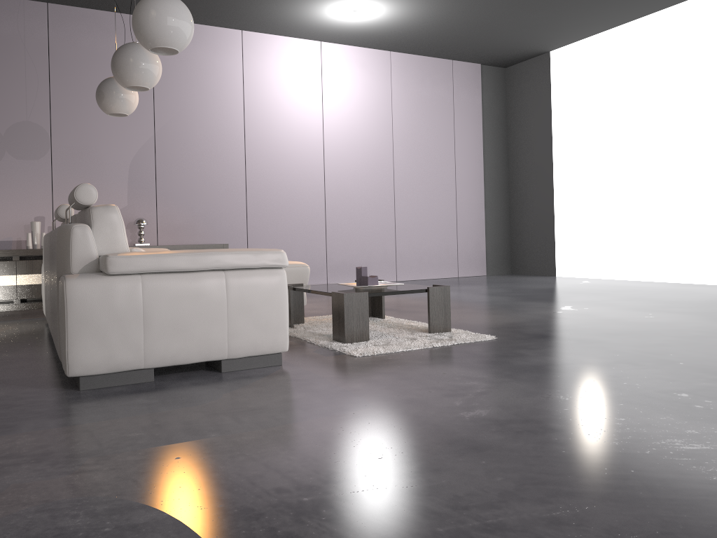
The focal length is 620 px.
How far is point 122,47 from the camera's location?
3836mm

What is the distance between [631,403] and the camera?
6.74 ft

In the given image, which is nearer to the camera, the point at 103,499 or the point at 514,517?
the point at 514,517

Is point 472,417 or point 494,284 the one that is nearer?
point 472,417

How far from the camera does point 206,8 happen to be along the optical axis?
6.44m

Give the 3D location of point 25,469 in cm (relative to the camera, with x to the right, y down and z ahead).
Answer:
(-85, 59, 159)

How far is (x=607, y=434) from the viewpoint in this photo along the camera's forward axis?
175 centimetres

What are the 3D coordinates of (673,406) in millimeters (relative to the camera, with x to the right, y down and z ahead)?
(1021, 545, 2008)

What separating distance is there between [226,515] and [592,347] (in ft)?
7.49

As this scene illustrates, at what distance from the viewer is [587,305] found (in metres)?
4.85

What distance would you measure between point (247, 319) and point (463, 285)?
476 centimetres

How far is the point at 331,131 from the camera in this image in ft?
25.1

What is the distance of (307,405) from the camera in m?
2.13

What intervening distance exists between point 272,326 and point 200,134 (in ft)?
15.1

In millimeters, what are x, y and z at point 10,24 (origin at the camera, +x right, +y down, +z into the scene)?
(-3380, -2077, 6017)

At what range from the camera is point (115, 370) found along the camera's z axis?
2.48 meters

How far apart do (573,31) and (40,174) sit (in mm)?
6174

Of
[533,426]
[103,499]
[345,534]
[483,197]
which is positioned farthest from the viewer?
[483,197]

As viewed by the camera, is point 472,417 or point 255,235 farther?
point 255,235

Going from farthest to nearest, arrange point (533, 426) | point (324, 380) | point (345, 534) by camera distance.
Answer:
point (324, 380)
point (533, 426)
point (345, 534)

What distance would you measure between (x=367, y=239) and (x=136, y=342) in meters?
5.47

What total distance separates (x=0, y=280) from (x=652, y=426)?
5.56m

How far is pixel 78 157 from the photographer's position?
20.6 ft
